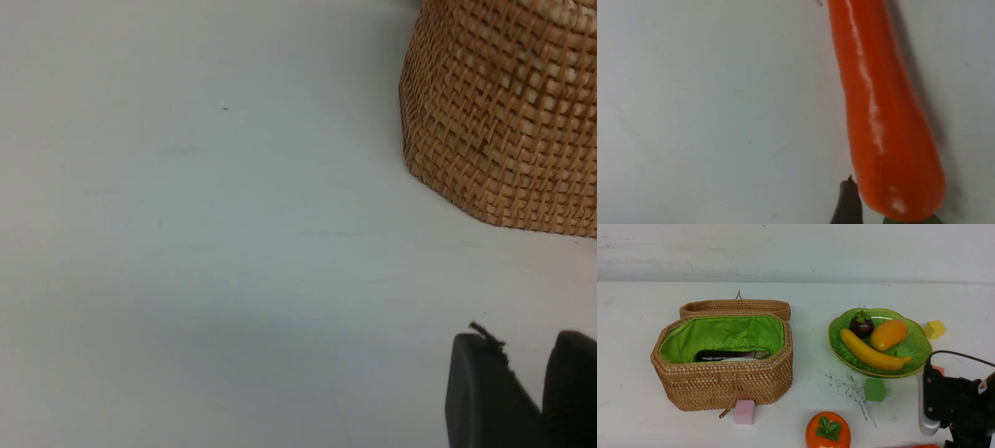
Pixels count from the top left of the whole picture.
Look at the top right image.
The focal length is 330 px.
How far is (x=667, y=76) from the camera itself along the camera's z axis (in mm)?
177

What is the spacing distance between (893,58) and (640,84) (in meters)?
0.129

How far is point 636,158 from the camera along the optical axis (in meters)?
0.181

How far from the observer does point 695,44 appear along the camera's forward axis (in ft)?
0.578

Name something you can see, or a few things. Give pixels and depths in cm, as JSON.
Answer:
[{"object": "long red-orange vegetable", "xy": [881, 115], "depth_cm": 15.0}]

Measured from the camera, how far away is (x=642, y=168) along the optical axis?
181 mm

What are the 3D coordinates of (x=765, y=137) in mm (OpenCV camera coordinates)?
(-17, 14, 180)

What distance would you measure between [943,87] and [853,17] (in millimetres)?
68

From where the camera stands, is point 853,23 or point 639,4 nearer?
point 853,23

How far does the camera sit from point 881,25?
15.5 cm

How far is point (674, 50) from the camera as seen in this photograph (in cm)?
17.6

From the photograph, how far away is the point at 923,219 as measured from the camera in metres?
0.148

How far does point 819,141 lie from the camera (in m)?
0.181

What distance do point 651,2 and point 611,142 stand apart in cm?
7.5

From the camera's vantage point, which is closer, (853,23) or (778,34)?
(853,23)

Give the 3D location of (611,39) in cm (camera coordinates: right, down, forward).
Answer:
(-9.4, -3.6, 17.6)

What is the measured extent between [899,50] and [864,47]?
0.075 feet
